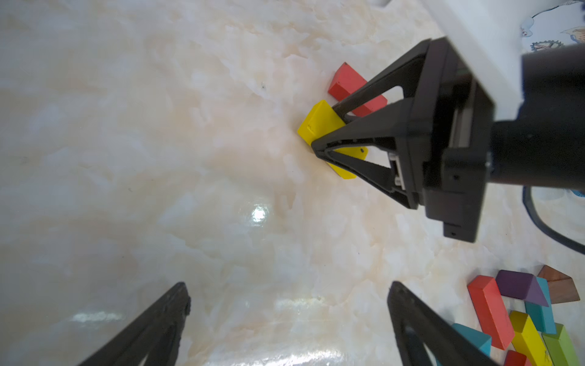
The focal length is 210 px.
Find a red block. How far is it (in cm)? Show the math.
Pixel: (490, 310)
Edge pixels: (477, 317), (505, 307)
Span in pixels = √((505 − 477)² + (317 − 307)²) = 30 px
True span ≈ 3.0 cm
Depth = focal length × true span ÷ span in pixels = 210 × 3.0 ÷ 30 = 21.0 cm
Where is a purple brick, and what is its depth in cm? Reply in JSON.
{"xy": [519, 285], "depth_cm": 22.9}
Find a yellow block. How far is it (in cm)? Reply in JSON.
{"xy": [321, 122], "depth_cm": 16.2}
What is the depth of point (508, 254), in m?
0.28
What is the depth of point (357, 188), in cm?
19.2
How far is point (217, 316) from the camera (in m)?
0.13
